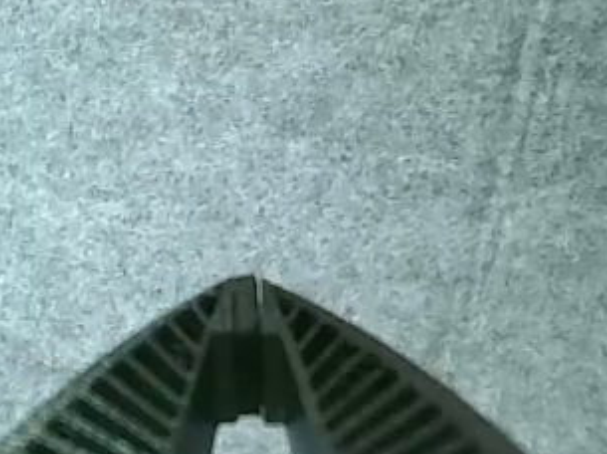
Seen from the camera, the spot at pixel x=576, y=443 lies at a depth of 10.2 in.
From the viewpoint of this photo, the spot at pixel x=170, y=212 is 11.5 in away.
The distance between the lens and the spot at pixel x=416, y=329 is 10.7 in.
Of the spot at pixel x=170, y=227 and the spot at pixel x=351, y=339, the lower depth value goes to the spot at pixel x=351, y=339.
The camera is separated from the spot at pixel x=406, y=76 by 10.7 in.
